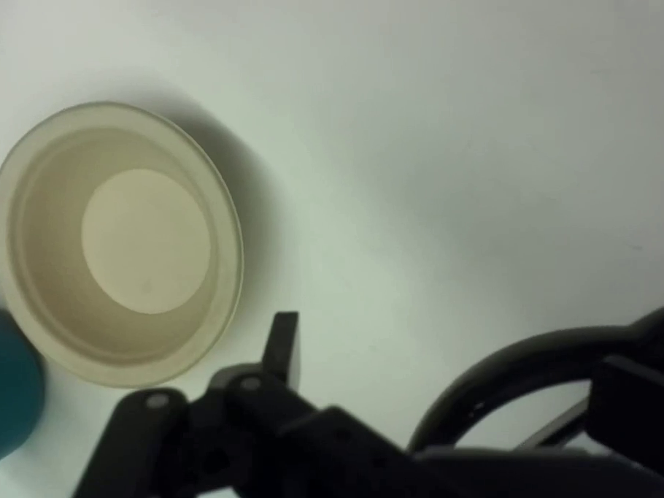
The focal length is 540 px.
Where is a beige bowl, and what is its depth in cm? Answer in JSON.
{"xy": [117, 239], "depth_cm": 33.5}
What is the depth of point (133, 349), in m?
0.317
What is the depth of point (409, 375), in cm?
30.4
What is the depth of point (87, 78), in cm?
32.3
